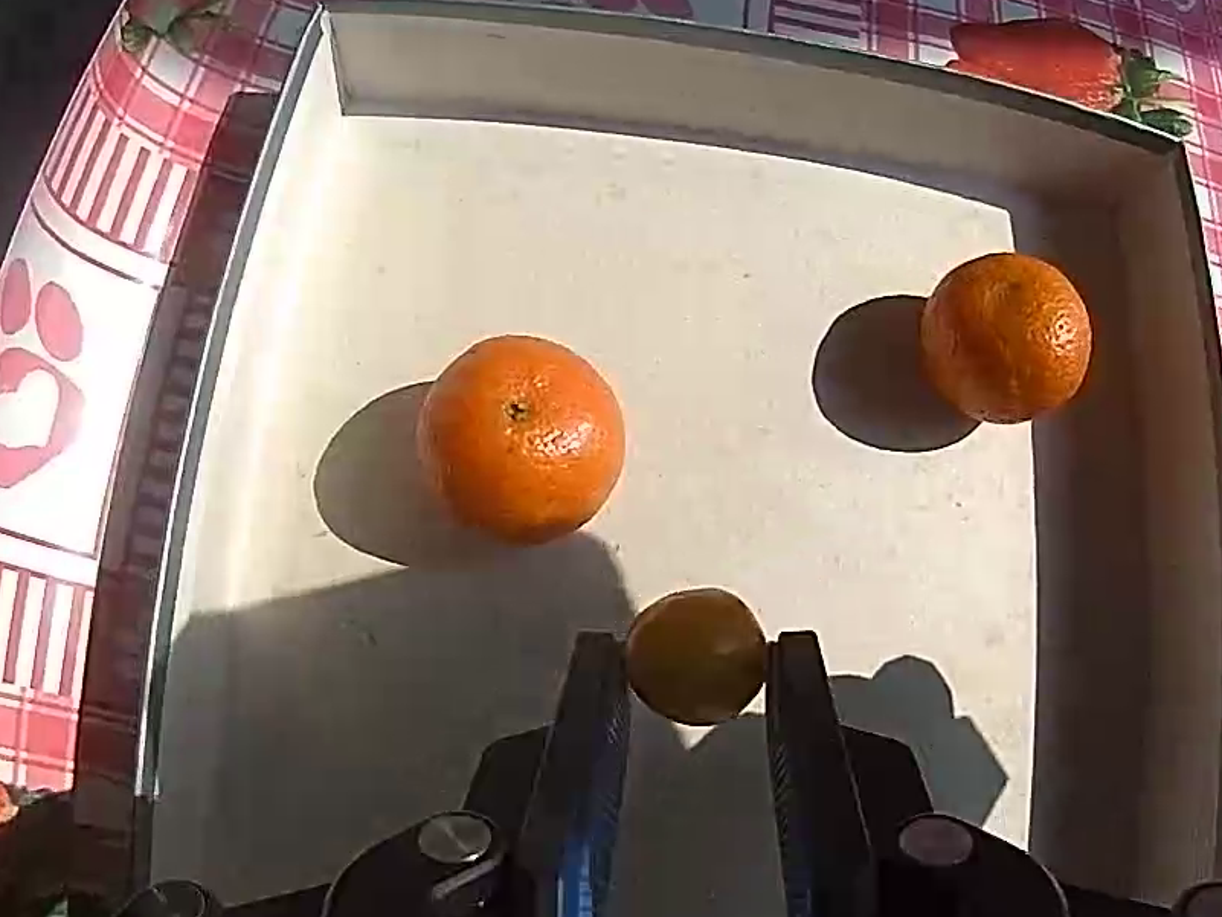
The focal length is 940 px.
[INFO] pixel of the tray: column 1134, row 446
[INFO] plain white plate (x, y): Can't see any plain white plate
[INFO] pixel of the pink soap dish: Not in the image
